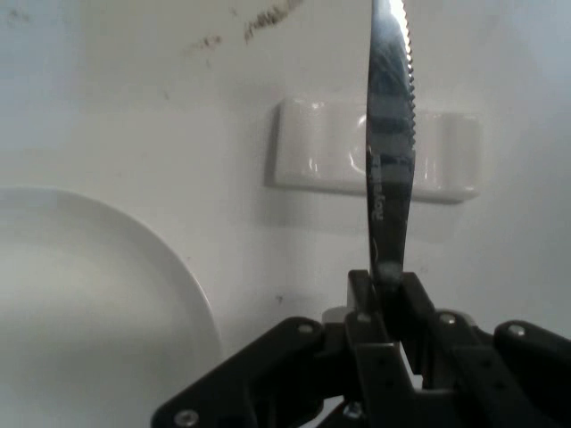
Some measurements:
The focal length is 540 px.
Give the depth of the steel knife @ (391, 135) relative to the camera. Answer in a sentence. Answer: Its depth is about 15.6 cm.
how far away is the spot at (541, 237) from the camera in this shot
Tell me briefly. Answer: 29.4 cm.
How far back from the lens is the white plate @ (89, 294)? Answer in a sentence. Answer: I'd say 27.1 cm.
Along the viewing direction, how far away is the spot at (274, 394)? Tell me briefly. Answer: Estimated at 12.3 cm.
